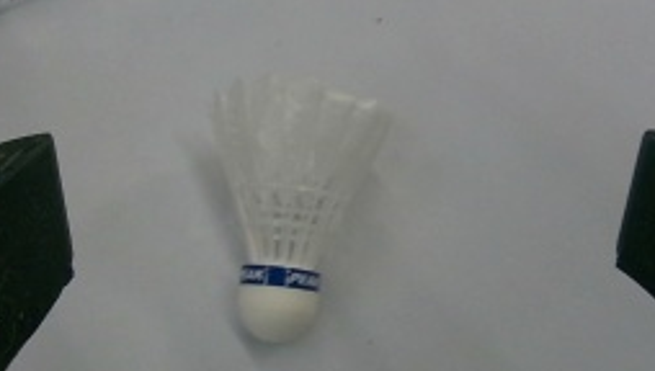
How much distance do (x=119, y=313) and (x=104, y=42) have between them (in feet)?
0.42

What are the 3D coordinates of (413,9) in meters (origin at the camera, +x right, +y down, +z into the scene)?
(0.040, -0.083, 0.262)

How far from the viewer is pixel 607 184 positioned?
0.717 feet

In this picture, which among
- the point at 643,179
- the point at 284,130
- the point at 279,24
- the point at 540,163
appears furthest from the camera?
the point at 279,24

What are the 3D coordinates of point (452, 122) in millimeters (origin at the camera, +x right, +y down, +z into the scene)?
(51, -26, 232)

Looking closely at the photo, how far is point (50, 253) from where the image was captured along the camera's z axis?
80 mm

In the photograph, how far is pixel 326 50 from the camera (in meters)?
0.25

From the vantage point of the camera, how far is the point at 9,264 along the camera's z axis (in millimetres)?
71

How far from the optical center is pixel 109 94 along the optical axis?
0.24 meters

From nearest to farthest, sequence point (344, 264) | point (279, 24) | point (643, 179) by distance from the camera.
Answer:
point (643, 179) → point (344, 264) → point (279, 24)

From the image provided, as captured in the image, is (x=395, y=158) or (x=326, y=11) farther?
(x=326, y=11)

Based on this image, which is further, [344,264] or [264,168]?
[344,264]

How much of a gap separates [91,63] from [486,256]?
187mm

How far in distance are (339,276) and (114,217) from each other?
88mm

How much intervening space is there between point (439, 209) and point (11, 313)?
0.16 meters

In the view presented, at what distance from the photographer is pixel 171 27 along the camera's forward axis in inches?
10.11

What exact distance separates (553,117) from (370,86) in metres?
0.08

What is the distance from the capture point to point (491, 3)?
0.26 meters

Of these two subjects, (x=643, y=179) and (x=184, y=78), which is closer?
(x=643, y=179)

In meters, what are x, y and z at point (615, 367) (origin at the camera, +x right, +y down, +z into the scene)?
(0.092, 0.058, 0.187)

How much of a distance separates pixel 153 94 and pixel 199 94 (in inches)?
0.80

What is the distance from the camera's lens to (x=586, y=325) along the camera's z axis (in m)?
0.19

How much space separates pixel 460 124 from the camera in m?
0.23
